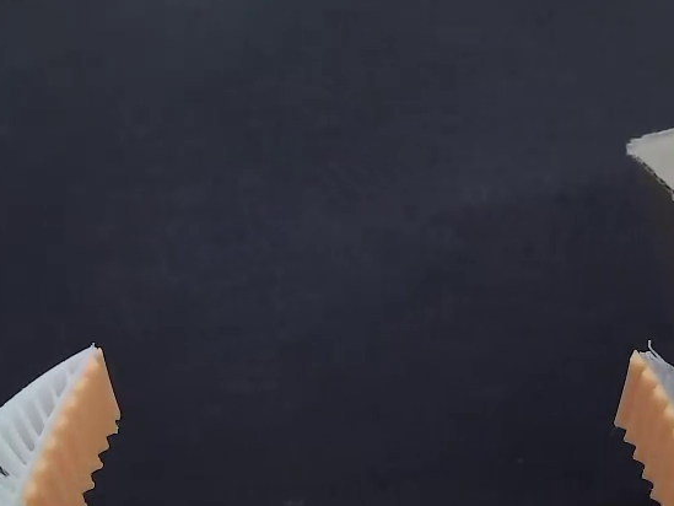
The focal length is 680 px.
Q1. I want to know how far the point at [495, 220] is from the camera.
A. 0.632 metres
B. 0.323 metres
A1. B

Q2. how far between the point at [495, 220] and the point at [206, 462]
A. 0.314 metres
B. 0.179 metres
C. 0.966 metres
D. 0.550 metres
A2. B

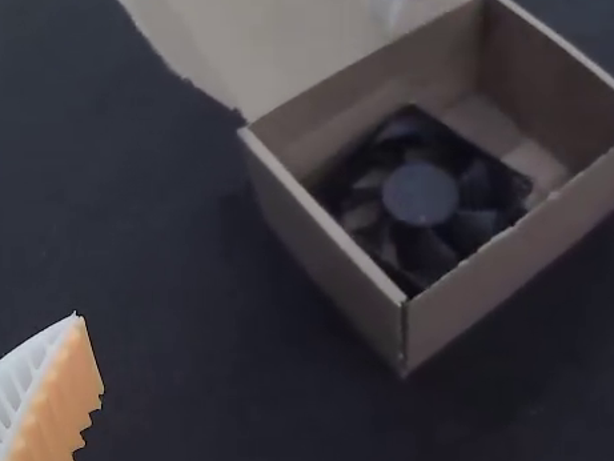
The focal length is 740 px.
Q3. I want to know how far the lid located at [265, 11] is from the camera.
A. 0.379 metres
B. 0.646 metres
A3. A

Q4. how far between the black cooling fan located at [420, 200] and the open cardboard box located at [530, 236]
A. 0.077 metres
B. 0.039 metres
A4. A

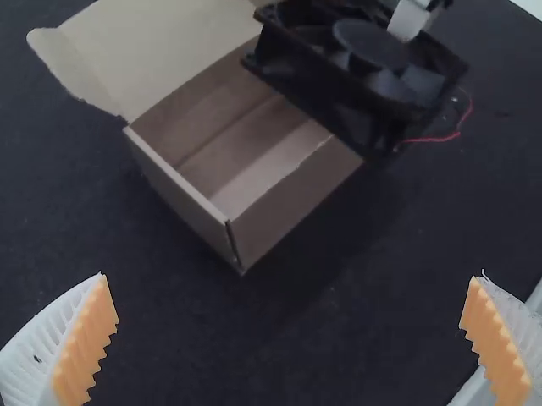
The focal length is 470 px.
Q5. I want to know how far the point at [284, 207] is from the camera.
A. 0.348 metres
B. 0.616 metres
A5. A

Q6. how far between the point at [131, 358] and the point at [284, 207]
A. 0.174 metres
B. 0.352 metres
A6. A

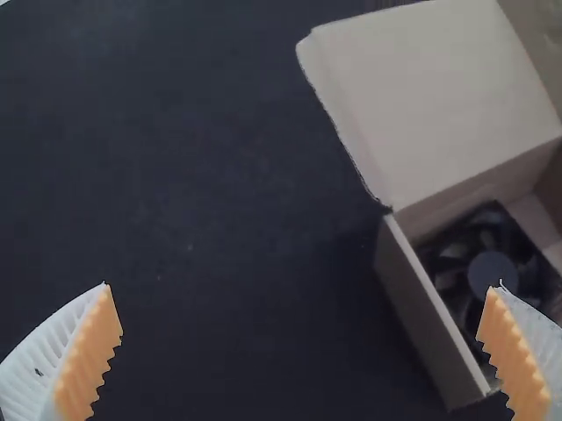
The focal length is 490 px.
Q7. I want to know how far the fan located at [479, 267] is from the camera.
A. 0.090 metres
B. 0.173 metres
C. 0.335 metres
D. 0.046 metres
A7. C

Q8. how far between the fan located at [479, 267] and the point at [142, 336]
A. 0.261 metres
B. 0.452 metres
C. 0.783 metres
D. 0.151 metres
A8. A

